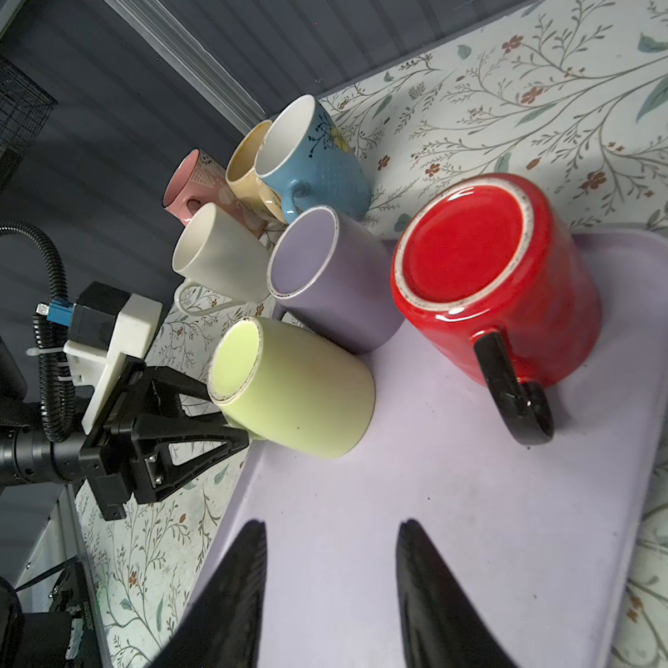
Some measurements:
- If the gripper were lined up over the pink patterned mug at (197, 186) but meant to reach the speckled blue ceramic mug at (308, 165), which way should it shift in the image, left or right?
- right
- To close the gap between the pink patterned mug at (197, 186) and the red mug at (494, 288) by moving only the pink patterned mug at (197, 186), which way should the arm slide it in the image, right or left?
- right
- In which direction, left or right, would the white mug at (219, 256) travel across the frame if it were brought toward the middle?
- right
- If this photo were mirrored horizontally, would the red mug at (494, 288) appear to the right or left of the speckled blue ceramic mug at (308, 165)?
- left
- Does the white mug at (219, 256) fall inside the left half of the frame?
- yes
